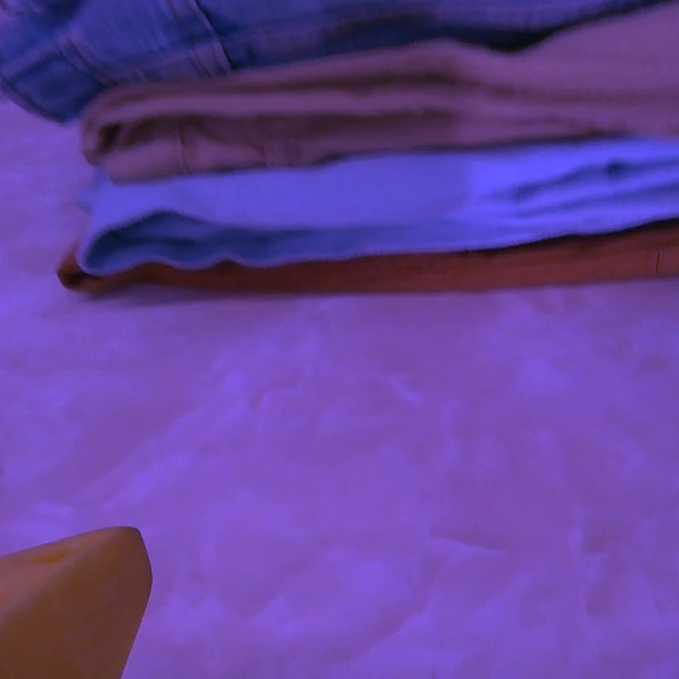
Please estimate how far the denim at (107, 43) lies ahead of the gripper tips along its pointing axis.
0.164 metres
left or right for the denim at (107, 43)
left
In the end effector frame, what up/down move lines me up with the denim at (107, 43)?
up by 0.085 metres
